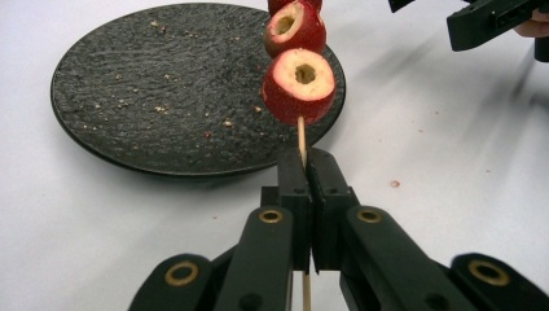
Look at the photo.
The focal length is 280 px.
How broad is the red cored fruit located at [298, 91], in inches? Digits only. 1.0
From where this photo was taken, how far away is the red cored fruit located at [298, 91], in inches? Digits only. 3.7
